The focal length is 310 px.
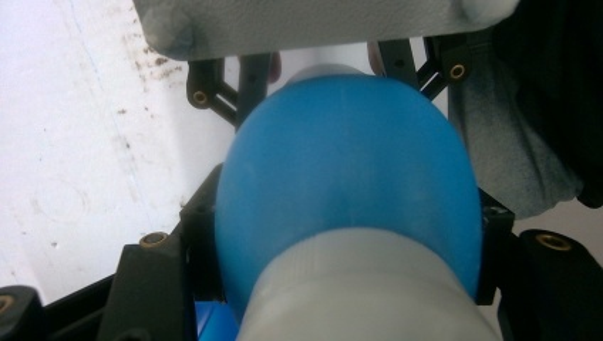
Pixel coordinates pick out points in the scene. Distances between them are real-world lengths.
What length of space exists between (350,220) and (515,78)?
0.370 metres

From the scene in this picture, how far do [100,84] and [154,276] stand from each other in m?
0.275

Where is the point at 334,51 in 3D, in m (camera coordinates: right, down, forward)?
(0.027, -0.099, 0.255)

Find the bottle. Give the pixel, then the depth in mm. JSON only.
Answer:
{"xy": [349, 164], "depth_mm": 63}

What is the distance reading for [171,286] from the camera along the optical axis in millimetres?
58

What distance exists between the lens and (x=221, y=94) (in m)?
0.125

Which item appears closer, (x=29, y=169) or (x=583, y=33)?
(x=583, y=33)

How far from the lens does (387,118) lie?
0.068m

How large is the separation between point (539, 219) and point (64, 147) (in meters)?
1.203

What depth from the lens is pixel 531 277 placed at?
6.4 cm

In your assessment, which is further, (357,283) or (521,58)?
(521,58)

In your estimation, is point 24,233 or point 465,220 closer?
point 465,220

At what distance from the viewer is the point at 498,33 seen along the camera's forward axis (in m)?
0.328

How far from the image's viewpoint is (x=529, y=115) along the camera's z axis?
0.337 metres

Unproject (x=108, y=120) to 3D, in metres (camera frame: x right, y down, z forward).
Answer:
(-0.177, -0.047, 0.281)

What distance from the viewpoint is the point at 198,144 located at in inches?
11.22

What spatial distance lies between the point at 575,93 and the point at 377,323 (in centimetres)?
36.8

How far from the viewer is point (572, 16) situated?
0.274 m
